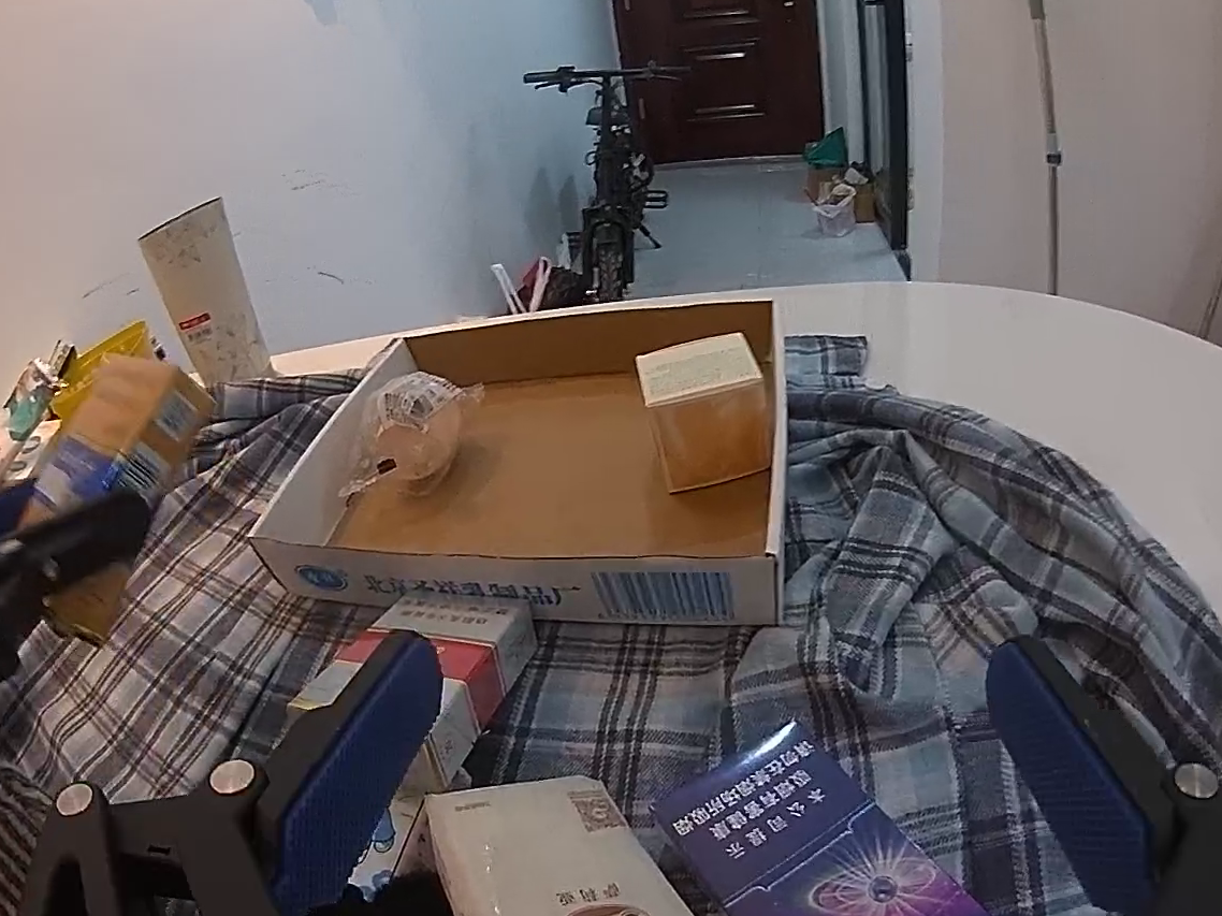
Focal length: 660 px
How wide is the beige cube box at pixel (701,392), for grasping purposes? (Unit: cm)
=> 5.1
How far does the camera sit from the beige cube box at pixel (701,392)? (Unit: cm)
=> 27.3
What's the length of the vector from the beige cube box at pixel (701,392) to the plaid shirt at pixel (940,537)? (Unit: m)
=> 0.113
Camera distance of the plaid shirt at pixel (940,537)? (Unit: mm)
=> 239
